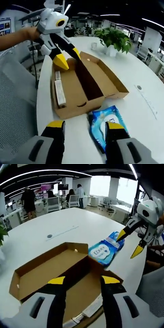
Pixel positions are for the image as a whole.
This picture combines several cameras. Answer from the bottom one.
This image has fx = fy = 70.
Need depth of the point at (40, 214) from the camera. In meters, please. Around 2.418 metres
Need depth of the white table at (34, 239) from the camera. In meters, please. Around 0.445 metres
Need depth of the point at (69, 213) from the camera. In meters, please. Around 0.849 metres
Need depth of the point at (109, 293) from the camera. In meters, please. Around 0.063 metres
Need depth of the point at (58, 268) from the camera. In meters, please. Around 0.223 metres
